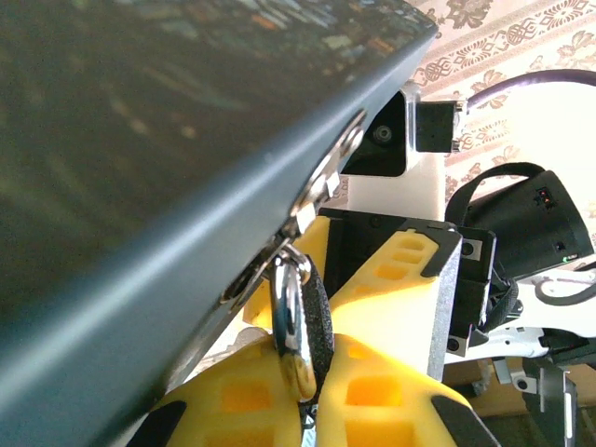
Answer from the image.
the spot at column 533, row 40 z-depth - 58.6 cm
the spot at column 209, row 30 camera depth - 6.5 cm
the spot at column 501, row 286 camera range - 25.2 cm
